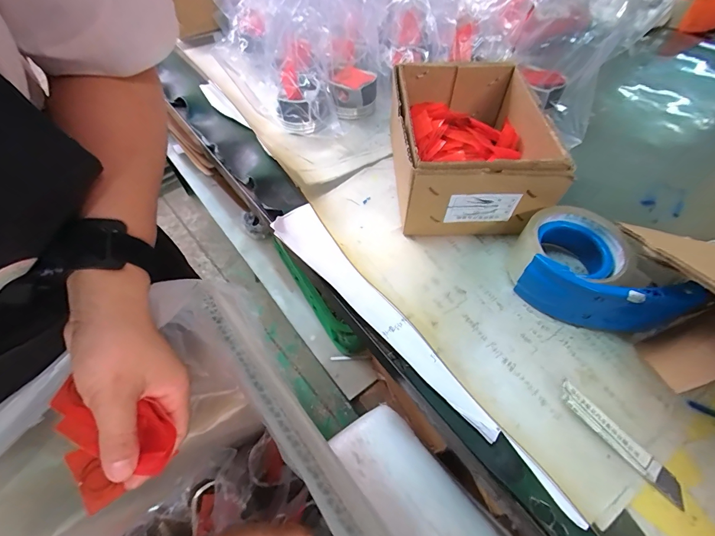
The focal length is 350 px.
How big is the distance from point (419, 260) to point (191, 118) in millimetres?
408

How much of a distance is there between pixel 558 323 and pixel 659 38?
0.70 metres

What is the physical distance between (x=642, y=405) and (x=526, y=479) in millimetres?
123

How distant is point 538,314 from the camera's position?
1.089 feet

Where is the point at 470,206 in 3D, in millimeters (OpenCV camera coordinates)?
(113, -61, 345)

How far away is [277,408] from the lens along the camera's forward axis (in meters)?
0.16

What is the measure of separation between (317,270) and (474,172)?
17.2 centimetres

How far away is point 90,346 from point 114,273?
51 mm

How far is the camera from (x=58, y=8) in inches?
8.45

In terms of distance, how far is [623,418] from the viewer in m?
0.28

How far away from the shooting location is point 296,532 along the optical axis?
273 mm

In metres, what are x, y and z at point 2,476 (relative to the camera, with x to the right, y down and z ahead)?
(-0.306, 0.180, 0.297)

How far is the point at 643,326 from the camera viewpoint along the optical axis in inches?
12.38

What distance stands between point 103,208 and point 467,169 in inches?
11.45

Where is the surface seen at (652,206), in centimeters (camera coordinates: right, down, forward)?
(35.0, -7.3, 41.1)

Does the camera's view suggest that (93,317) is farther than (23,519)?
No

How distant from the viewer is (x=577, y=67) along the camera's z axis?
18.18 inches

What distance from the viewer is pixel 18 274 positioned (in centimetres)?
20.0

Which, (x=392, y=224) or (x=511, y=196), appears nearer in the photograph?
(x=511, y=196)

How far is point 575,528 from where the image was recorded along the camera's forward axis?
23.8cm

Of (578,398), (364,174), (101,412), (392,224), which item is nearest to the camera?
(101,412)

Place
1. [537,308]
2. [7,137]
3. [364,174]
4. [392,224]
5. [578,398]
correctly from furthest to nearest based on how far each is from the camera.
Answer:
[364,174] > [392,224] > [537,308] > [578,398] > [7,137]

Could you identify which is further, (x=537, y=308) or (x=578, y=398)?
(x=537, y=308)
